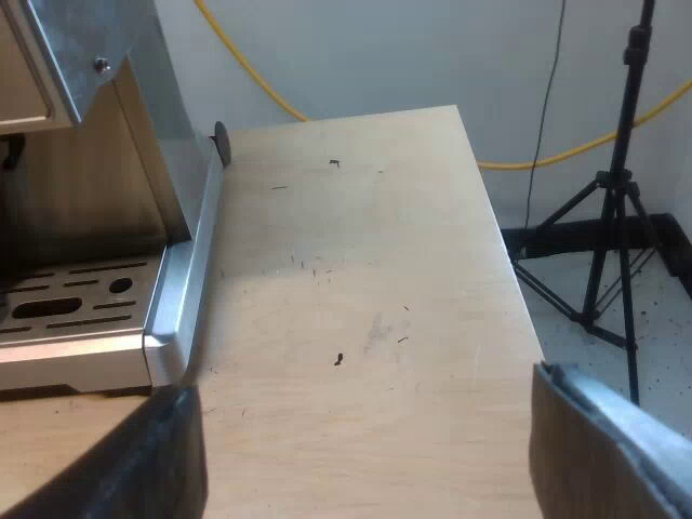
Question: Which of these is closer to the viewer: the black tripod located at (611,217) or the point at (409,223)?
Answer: point at (409,223)

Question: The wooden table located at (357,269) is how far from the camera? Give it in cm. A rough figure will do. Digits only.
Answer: 62

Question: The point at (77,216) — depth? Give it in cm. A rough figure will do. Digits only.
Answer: 57

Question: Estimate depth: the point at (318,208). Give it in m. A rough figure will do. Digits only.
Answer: 0.70

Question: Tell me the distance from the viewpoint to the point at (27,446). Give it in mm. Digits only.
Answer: 506

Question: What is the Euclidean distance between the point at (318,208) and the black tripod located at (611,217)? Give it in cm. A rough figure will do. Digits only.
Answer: 79

